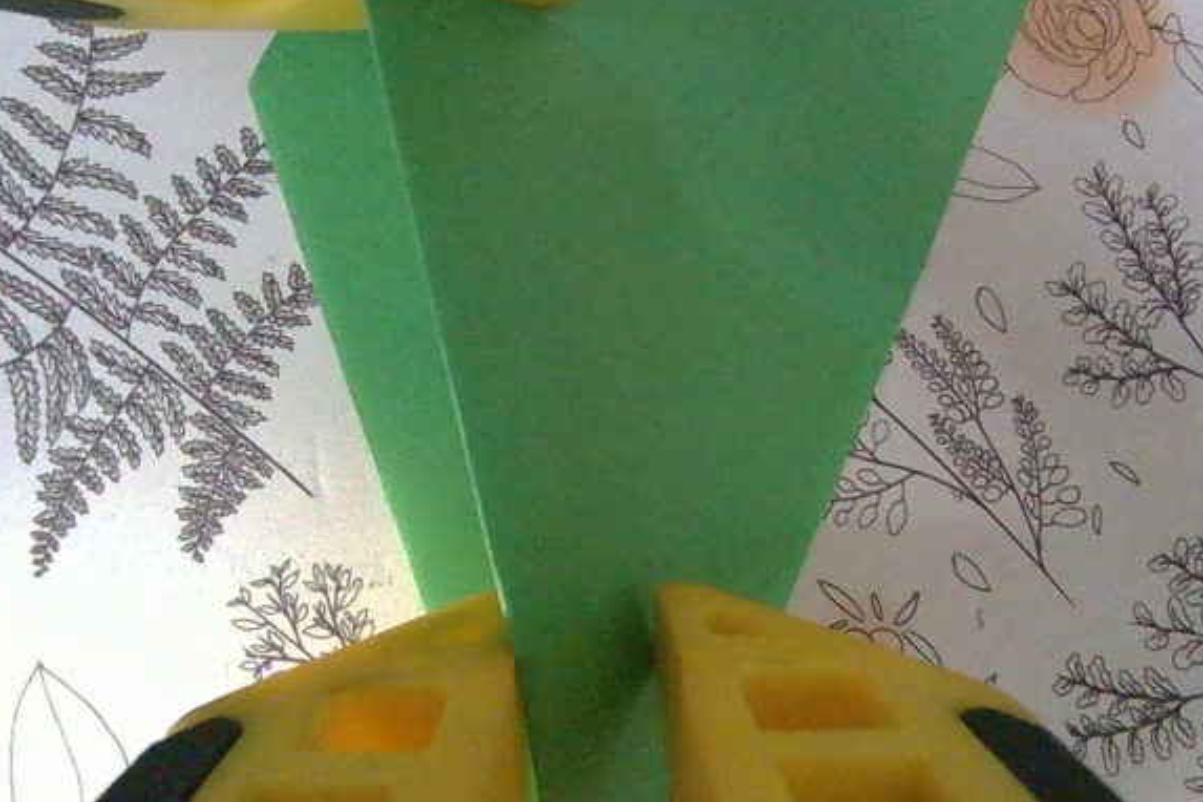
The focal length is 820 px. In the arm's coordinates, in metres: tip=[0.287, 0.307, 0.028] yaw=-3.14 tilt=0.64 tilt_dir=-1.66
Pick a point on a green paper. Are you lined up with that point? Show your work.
Green paper: pixel (687, 234)
Spot straight below the gripper: (598, 626)
Error right in the image ≈ 0.011 m
Error up in the image ≈ 0.044 m
Image right, in the arm's axes = (cos(yaw), sin(yaw)) = (cos(-3.14), sin(-3.14)) = (-1.000, -0.002)
Image up, in the arm's axes = (-sin(yaw), cos(yaw)) = (0.002, -1.000)
Move = error right * image right + error up * image up = 0.011 * (-1.000, -0.002) + 0.044 * (0.002, -1.000) = (-0.011, -0.044) m
Goal = tip + move = (0.287, 0.307) + (-0.011, -0.044) = (0.276, 0.263) m
Distance to move = sqrt((-0.011)^2 + (-0.044)^2) = 0.045 m
Lined up (within 0.02 m)? 0.045 >= 0.02, so no
